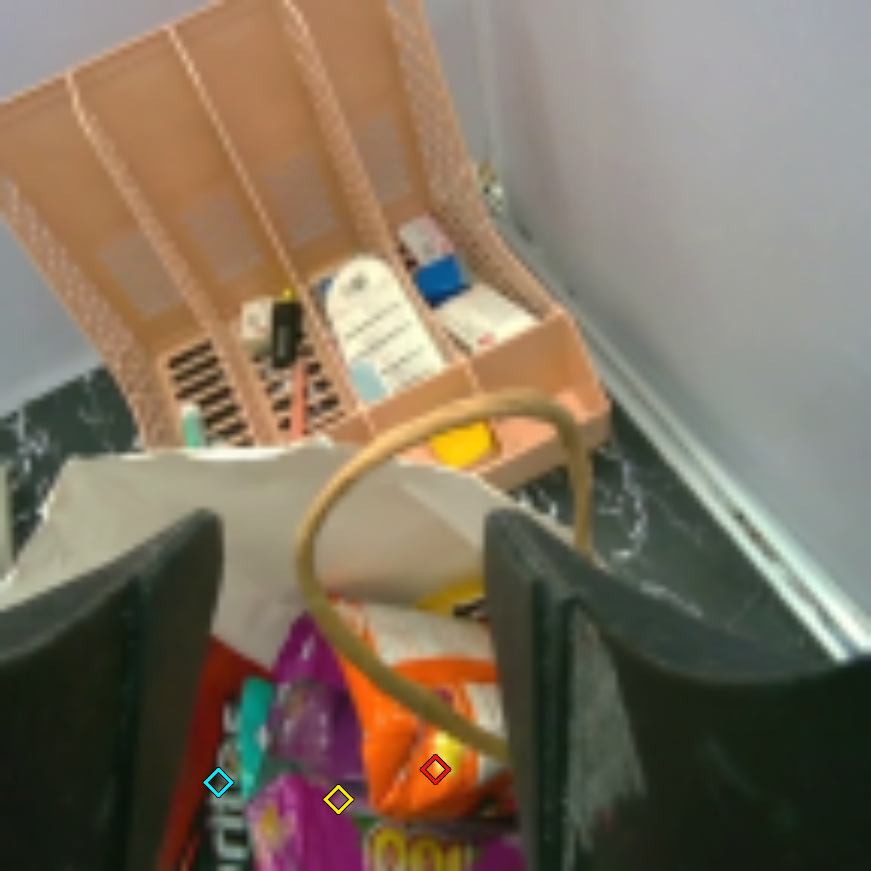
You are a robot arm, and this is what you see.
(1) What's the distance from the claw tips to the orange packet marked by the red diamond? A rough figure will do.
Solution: approximately 18 centimeters
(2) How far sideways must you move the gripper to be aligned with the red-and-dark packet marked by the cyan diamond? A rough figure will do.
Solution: left 8 centimeters
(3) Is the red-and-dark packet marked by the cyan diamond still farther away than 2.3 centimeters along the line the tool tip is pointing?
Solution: no
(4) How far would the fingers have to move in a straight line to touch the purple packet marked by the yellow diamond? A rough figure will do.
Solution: approximately 22 centimeters
